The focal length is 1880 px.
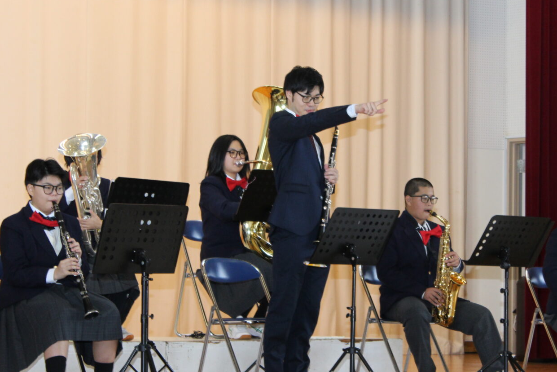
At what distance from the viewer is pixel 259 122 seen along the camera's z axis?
14728mm

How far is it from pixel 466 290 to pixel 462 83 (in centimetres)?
179

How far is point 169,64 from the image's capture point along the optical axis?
1411cm

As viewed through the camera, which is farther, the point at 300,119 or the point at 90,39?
the point at 90,39

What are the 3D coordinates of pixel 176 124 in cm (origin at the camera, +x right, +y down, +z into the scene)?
(-77, -46, 1407)

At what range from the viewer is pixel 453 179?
1609cm

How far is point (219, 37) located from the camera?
14.5 meters

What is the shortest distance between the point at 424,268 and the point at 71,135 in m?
4.03

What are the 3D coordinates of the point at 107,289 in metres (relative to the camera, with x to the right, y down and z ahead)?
(-0.85, 0.51, 9.36)

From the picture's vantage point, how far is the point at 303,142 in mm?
8568

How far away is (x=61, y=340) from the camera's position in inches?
319

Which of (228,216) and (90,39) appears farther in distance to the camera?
(90,39)

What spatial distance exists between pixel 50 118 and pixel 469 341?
16.0 feet

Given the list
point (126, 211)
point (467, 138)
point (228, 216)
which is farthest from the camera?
point (467, 138)

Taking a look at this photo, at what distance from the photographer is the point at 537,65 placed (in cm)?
1571

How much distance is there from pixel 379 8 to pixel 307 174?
23.9 ft

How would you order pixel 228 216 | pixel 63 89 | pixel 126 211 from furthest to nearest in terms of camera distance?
1. pixel 63 89
2. pixel 228 216
3. pixel 126 211

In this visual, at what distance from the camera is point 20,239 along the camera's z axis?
8.26 m

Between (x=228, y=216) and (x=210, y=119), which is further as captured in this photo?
(x=210, y=119)

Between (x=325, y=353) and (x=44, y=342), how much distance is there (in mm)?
2932

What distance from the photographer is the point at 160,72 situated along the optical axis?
553 inches

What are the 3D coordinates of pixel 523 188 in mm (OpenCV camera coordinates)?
(2175, 22, 16650)

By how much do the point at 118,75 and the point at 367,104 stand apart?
6441mm
